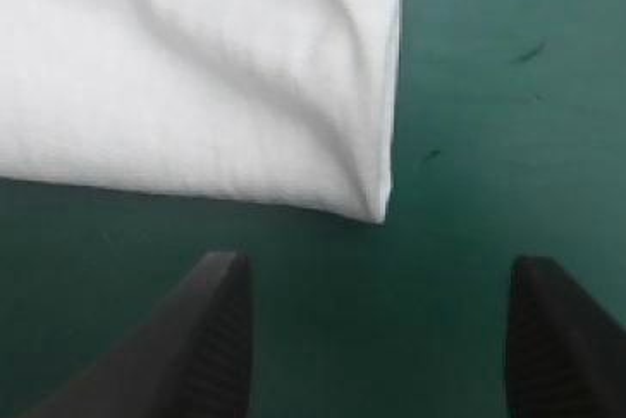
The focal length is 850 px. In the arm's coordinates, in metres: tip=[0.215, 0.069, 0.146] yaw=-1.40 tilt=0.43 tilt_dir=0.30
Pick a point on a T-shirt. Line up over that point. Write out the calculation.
T-shirt: pixel (363, 181)
Where the gripper would land: (391, 254)
Offset right in the picture ≈ -0.006 m
Offset up in the picture ≈ 0.017 m
Picture right, in the arm's axes = (cos(yaw), sin(yaw)) = (cos(-1.40), sin(-1.40)) = (0.170, -0.985)
Picture up, in the arm's axes = (-sin(yaw), cos(yaw)) = (0.985, 0.170)
Move = offset right × picture right + offset up × picture up = -0.006 × (0.170, -0.985) + 0.017 × (0.985, 0.170) = (0.016, 0.009) m
New position = tip + move = (0.215, 0.069) + (0.016, 0.009) = (0.231, 0.078) m
Length of the move = √(0.016² + 0.009²) = 0.018 m
Lined up before the move (within 0.02 m)? 0.018 < 0.02, so yes
